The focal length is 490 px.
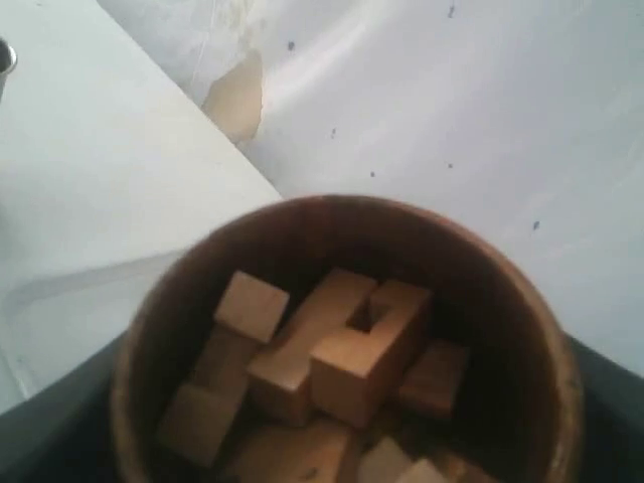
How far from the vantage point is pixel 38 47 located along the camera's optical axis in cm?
58.8

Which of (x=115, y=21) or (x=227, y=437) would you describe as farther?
(x=115, y=21)

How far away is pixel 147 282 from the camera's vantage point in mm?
404

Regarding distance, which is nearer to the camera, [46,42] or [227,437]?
[227,437]

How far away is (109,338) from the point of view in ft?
1.155

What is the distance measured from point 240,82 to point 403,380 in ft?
2.200

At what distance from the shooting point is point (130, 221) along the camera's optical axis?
449mm

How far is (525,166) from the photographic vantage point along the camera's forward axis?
0.504 meters

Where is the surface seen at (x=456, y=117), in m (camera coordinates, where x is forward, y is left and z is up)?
(0.537, -0.146, 0.110)

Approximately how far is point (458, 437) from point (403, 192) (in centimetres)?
52.7

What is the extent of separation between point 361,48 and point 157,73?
0.291 metres

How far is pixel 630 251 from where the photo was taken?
0.464 m

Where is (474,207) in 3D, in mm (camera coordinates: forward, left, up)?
(539, -166, 12)

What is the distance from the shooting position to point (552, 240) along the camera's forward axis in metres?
0.499

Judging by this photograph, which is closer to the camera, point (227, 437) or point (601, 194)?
point (227, 437)

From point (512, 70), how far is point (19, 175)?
0.467 metres

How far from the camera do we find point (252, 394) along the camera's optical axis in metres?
0.079
